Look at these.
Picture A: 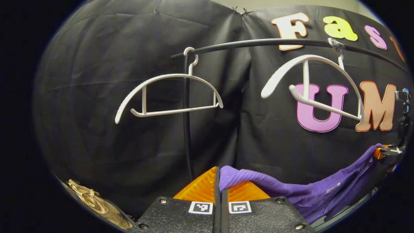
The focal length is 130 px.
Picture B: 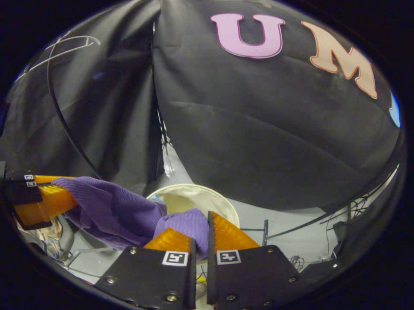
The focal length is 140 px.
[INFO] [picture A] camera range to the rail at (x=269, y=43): 208 millimetres.
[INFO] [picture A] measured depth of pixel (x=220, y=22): 719 millimetres.
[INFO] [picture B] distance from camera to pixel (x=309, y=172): 516 millimetres.
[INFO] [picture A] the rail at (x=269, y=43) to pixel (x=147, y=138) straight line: 580 millimetres.
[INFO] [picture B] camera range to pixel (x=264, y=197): 751 millimetres.
